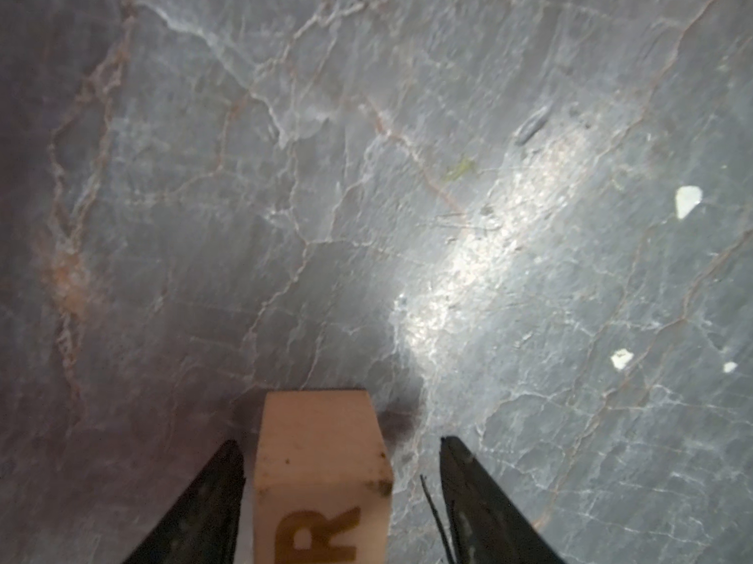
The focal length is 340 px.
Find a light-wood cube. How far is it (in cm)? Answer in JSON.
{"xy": [323, 478], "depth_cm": 7.2}
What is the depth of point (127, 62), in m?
0.073
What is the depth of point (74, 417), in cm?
9.2
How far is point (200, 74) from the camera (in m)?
0.076
